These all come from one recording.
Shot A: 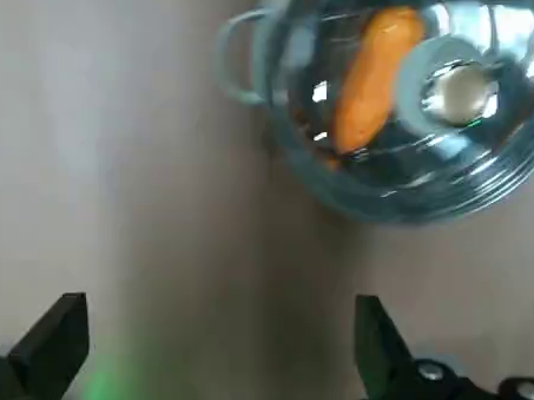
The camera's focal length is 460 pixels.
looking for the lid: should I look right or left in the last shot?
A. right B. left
A. right
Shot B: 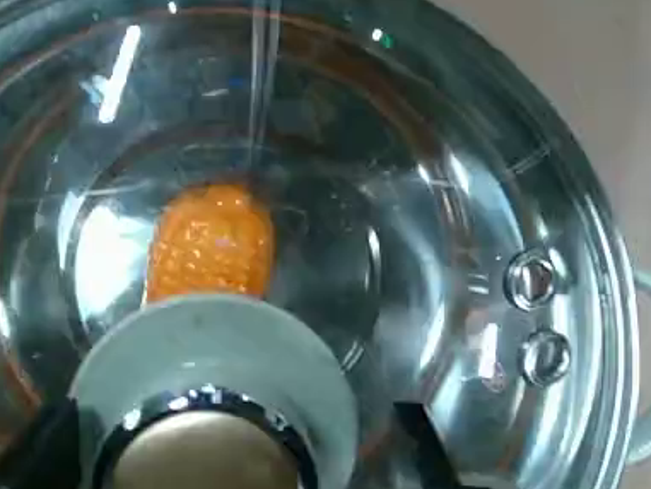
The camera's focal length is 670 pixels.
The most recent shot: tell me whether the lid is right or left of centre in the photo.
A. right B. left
B. left
